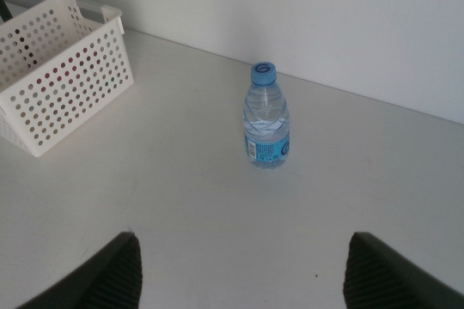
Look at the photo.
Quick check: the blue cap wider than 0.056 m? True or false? false
